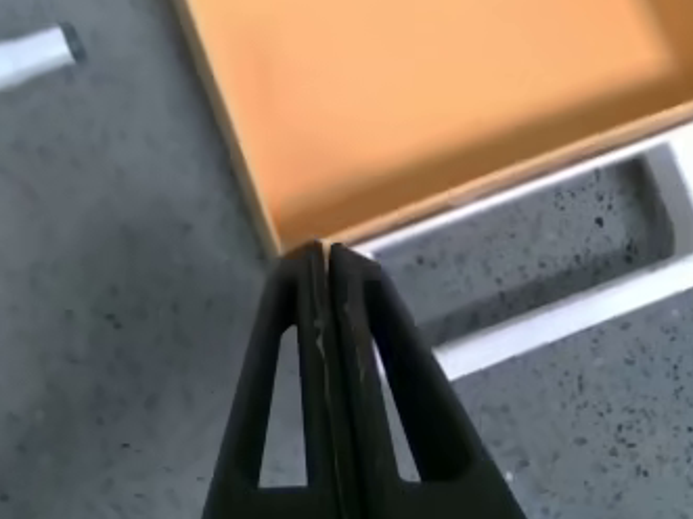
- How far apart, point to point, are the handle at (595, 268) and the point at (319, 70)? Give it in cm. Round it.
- 14 cm
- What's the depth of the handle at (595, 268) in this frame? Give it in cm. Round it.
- 29 cm
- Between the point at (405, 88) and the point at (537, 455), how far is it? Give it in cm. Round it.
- 16 cm
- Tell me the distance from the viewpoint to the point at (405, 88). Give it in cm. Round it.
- 29 cm
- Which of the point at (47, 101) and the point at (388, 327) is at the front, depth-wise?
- the point at (388, 327)
